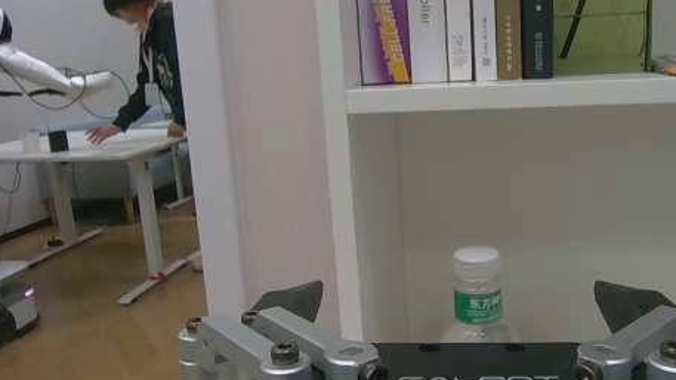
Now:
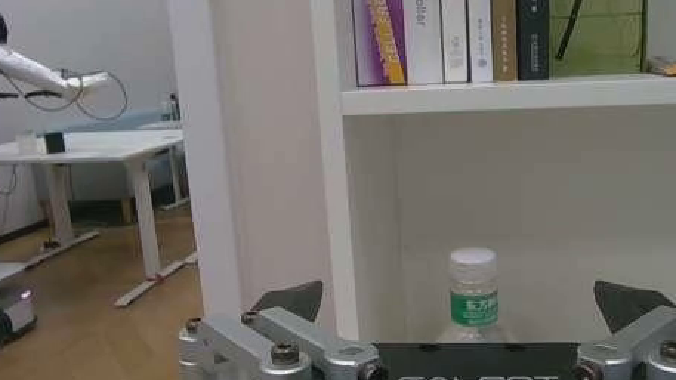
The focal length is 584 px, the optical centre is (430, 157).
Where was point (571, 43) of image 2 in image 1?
[575, 42]
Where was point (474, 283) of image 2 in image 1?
[477, 281]
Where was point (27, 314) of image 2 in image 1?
[30, 312]
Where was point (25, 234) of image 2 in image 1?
[29, 232]
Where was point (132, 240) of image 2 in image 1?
[135, 238]
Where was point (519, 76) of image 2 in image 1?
[524, 74]
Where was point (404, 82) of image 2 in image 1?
[408, 80]
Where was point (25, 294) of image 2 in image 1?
[28, 293]
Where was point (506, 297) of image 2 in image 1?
[509, 296]
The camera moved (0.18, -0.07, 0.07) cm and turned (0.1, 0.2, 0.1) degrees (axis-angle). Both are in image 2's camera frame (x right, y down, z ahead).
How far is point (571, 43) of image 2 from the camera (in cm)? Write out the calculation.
In image 1: (575, 42)
Lens distortion: small
Corrected for the turn = (575, 42) rotated by (-0.1, -0.2, -0.1) degrees = (573, 43)
Disparity in x = 573 - 571 = 2 px, too small to triangulate
Depth by eye: about 53.3 cm
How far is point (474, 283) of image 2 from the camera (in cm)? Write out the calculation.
In image 1: (477, 281)
Lens distortion: small
Corrected for the turn = (477, 281) rotated by (-0.1, -0.2, -0.1) degrees = (475, 282)
Disparity in x = 475 - 474 = 1 px, too small to triangulate
Depth by eye: about 48.0 cm
